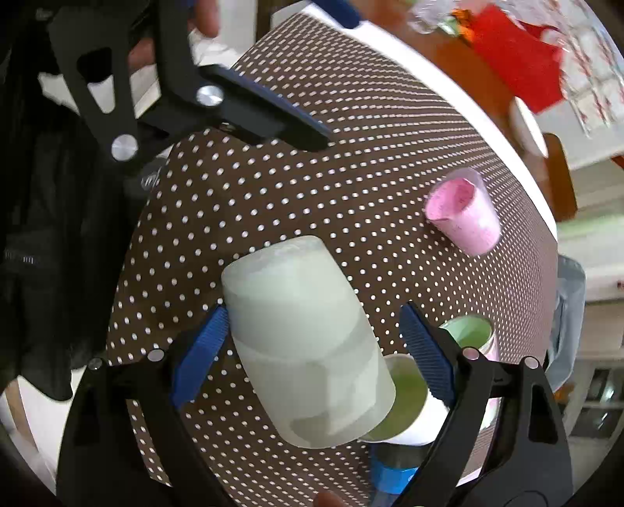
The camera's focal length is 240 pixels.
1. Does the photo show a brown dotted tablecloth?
Yes
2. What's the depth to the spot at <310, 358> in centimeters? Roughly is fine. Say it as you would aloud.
Nine centimetres
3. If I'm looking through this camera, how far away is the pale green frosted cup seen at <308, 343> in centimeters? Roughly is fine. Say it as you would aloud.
Nine centimetres
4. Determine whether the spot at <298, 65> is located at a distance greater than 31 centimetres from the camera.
No
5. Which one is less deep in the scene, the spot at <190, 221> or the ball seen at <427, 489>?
Not in view
